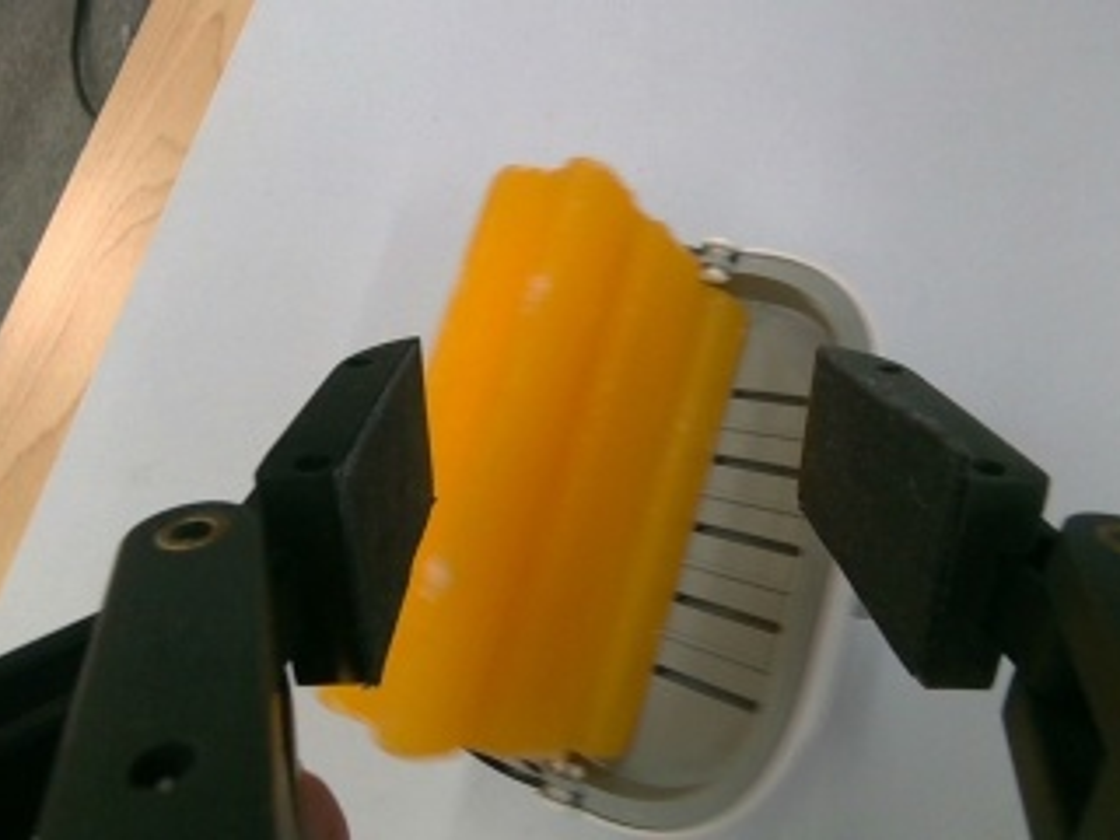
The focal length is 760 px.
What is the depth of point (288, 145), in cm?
25.7
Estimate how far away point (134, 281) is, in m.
0.25
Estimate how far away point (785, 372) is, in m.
0.18
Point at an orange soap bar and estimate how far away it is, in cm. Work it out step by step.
Position in the image: (589, 341)
Edges: (467, 746), (639, 213)
Apparent size = √((639 − 467)² + (746 − 213)²) = 560 px
Physical size ≈ 10.5 cm
Distance = focal length × physical size ÷ apparent size = 760 × 10.5 ÷ 560 = 14.2 cm
